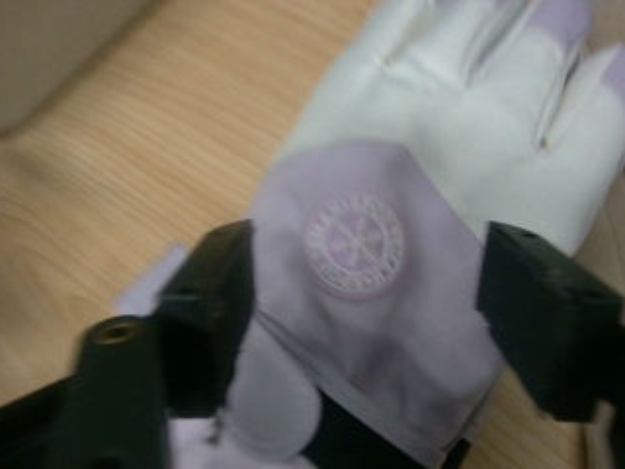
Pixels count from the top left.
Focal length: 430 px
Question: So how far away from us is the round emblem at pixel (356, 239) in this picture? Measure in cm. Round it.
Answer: The camera is 10 cm from the round emblem at pixel (356, 239).

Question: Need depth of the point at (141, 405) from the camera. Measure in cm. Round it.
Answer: Maybe 5 cm.

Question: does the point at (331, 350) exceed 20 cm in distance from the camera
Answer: no

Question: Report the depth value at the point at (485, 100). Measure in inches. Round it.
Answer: That's 5 in.

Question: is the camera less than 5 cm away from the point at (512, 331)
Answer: no

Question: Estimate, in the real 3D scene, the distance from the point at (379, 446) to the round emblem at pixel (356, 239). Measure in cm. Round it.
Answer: 4 cm or so.

